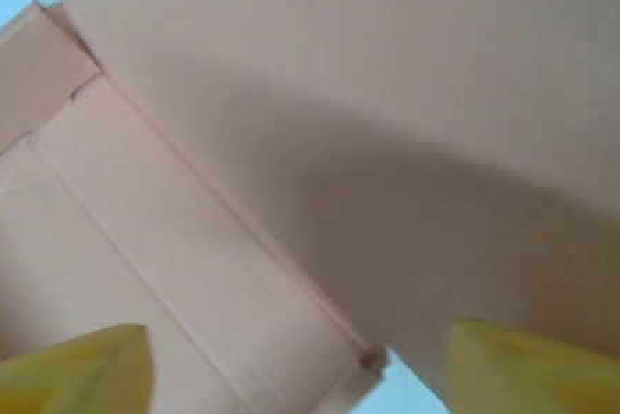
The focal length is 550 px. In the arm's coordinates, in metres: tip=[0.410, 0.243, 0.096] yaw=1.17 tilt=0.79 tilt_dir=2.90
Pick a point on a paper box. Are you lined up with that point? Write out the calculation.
Paper box: pixel (21, 215)
Where the gripper would land if lowered vertically: (339, 340)
Error right in the picture ≈ -0.114 m
Error up in the picture ≈ 0.045 m
Picture right, in the arm's axes = (cos(yaw), sin(yaw)) = (cos(1.17), sin(1.17)) = (0.390, 0.921)
Picture up, in the arm's axes = (-sin(yaw), cos(yaw)) = (-0.921, 0.390)
Move = error right × picture right + error up × picture up = -0.114 × (0.390, 0.921) + 0.045 × (-0.921, 0.390) = (-0.086, -0.087) m
Goal = tip + move = (0.410, 0.243) + (-0.086, -0.087) = (0.324, 0.156) m
Length of the move = √((-0.086)² + (-0.087)²) = 0.122 m
Lined up (within 0.02 m)? 0.122 ≥ 0.02, so no
